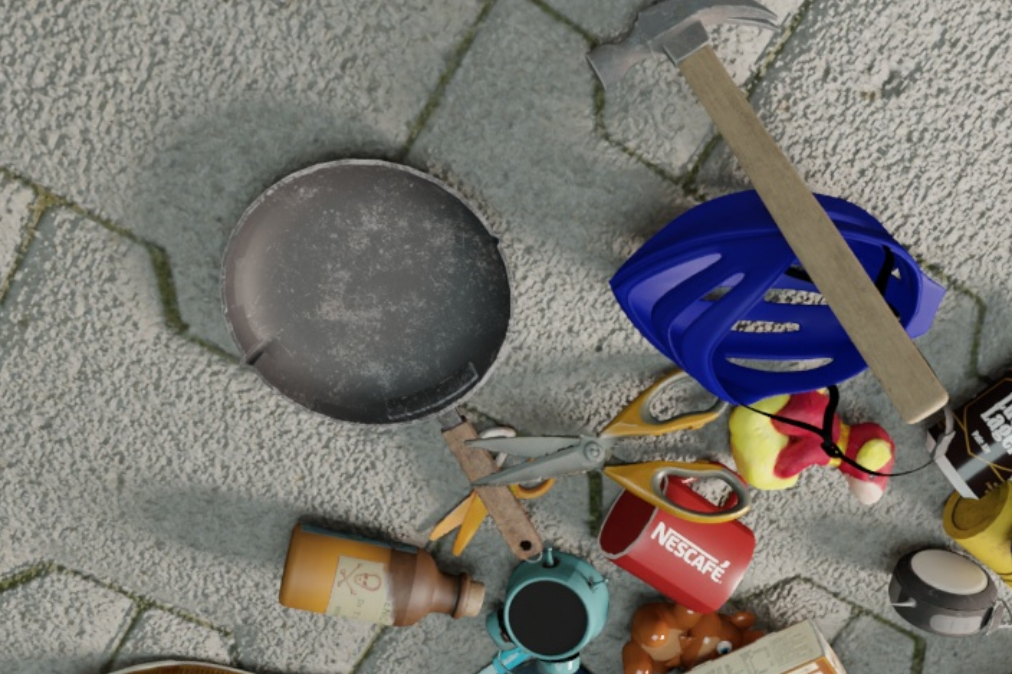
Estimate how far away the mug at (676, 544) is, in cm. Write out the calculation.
Opposite edges: (615, 499), (741, 580)
Physical span across the line of sight ≈ 12.2 cm
Apparent span = √((741 - 615)² + (580 - 499)²) = 150 px
Focal length ≈ 1320 px
Depth = focal length · physical span / apparent span = 1320 · 12.2 / 150 = 107.4 cm
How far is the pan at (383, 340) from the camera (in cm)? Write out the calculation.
Opposite edges: (264, 191), (494, 469)
Physical span across the line of sight ≈ 26.9 cm
Apparent span = √((494 - 264)² + (469 - 191)²) = 361 px
Depth = focal length · physical span / apparent span = 1320 · 26.9 / 361 = 98.4 cm
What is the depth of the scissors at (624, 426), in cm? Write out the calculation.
Opposite edges: (466, 444), (747, 485)
Physical span across the line of sight ≈ 21.8 cm
Apparent span = √((747 - 466)² + (485 - 444)²) = 284 px
Depth = focal length · physical span / apparent span = 1320 · 21.8 / 284 = 101.3 cm
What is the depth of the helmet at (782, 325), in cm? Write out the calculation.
Opposite edges: (690, 209), (858, 375)
Physical span across the line of sight ≈ 16.3 cm
Apparent span = √((858 - 690)² + (375 - 209)²) = 236 px
Depth = focal length · physical span / apparent span = 1320 · 16.3 / 236 = 91.2 cm
